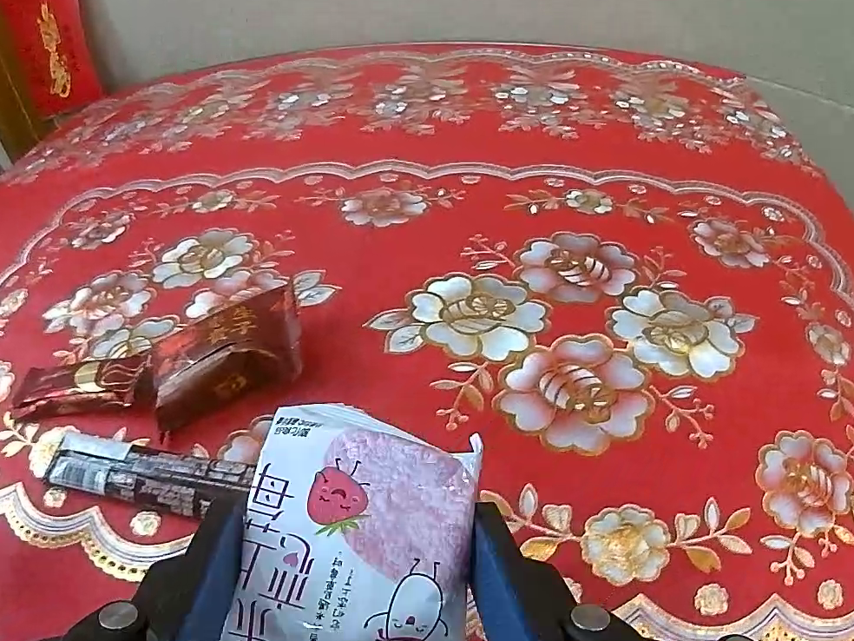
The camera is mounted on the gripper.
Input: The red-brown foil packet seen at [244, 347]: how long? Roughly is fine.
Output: 6 cm.
